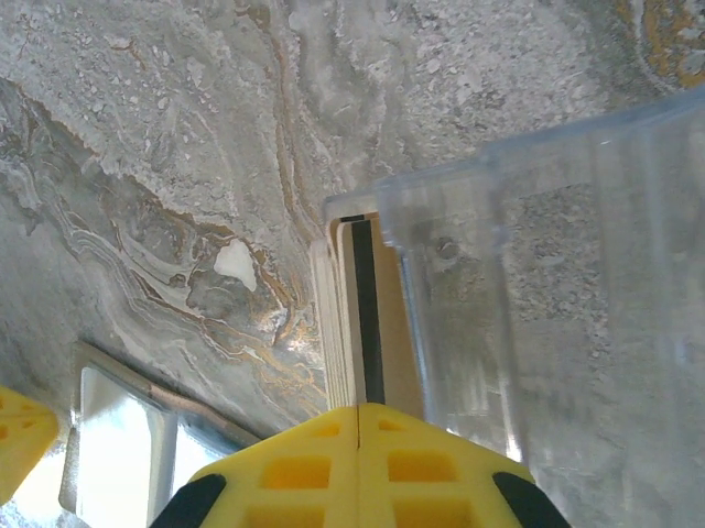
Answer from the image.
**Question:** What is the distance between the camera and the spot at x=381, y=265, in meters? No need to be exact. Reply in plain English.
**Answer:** Along the camera's viewing axis, the spot at x=381, y=265 is 0.12 meters out.

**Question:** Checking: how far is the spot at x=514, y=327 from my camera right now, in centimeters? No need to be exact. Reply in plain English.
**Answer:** The camera is separated from the spot at x=514, y=327 by 13 centimeters.

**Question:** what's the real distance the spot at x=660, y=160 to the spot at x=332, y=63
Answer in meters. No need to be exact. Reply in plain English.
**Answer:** The 3D distance between the spot at x=660, y=160 and the spot at x=332, y=63 comes to 0.10 meters.

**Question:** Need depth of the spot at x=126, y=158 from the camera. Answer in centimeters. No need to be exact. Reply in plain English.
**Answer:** From where the picture was taken, the spot at x=126, y=158 is about 19 centimeters away.

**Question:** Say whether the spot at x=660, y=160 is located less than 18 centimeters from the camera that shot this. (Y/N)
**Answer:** Y

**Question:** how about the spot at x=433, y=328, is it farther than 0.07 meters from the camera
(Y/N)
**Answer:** Y

